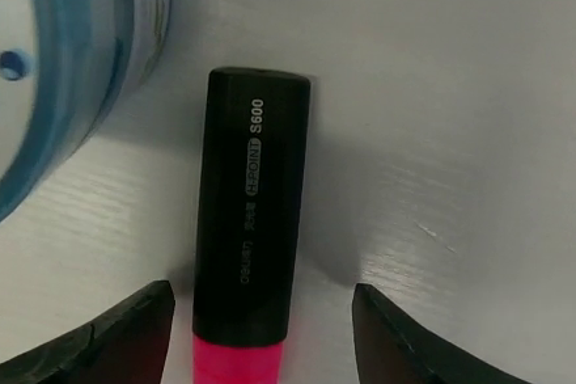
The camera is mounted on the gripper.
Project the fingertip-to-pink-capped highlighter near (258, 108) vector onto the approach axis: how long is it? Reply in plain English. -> 0.014m ahead.
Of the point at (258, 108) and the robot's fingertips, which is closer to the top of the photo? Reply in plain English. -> The point at (258, 108) is closer to the top edge than the robot's fingertips.
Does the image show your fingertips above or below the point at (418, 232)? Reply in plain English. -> In the image, the fingertips are below the point at (418, 232).
